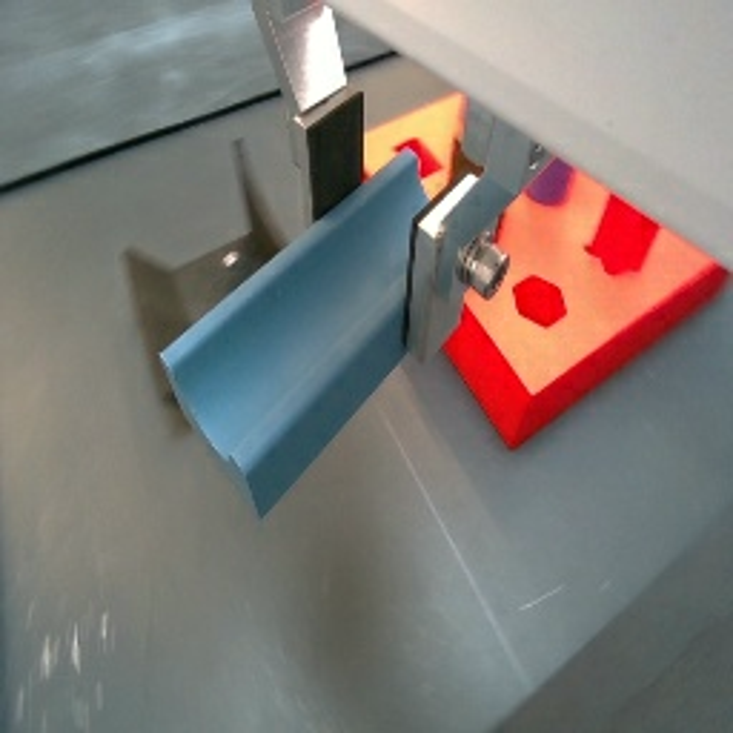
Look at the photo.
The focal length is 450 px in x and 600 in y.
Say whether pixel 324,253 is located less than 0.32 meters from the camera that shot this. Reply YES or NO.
YES
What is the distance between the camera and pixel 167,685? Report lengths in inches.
9.2 inches
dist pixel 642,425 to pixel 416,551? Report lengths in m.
0.174 meters
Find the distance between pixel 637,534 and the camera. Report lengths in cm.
27.1 centimeters
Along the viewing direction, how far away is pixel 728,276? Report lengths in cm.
35.2 centimeters
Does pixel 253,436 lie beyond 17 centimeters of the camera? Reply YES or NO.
NO
